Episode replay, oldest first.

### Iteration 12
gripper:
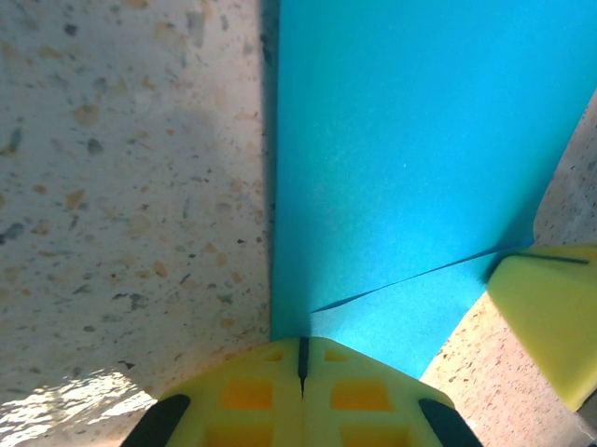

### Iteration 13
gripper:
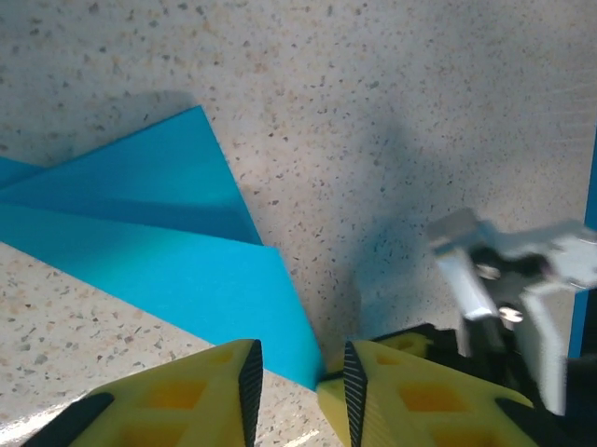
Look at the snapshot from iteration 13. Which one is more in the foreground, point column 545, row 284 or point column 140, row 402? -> Point column 140, row 402.
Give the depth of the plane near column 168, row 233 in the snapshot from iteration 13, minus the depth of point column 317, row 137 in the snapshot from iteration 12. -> 0.08 metres.
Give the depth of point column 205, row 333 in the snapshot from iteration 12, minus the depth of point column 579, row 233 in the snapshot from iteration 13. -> -0.05 metres.
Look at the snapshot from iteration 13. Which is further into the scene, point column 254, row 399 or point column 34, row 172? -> Point column 34, row 172.
